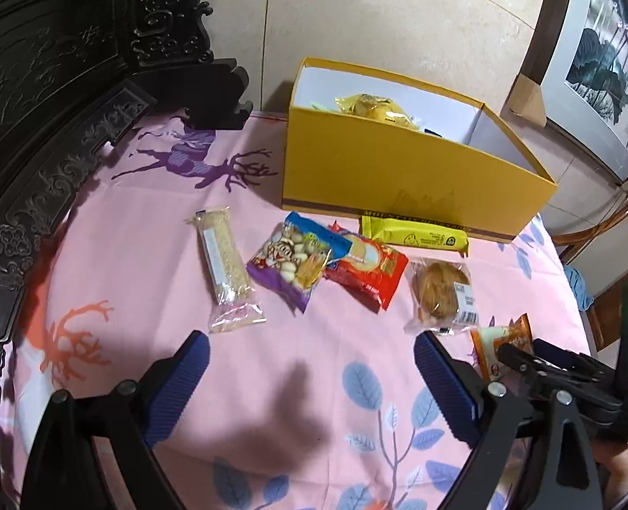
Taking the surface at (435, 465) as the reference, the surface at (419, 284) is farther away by 98mm.
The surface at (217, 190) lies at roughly 295mm from the camera.
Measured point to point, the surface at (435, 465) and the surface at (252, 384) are 165mm apart.
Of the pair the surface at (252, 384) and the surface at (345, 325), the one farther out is the surface at (345, 325).
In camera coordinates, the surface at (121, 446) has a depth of 42mm.
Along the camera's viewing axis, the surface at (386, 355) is 210mm out.
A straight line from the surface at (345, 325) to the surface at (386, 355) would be 43mm long.
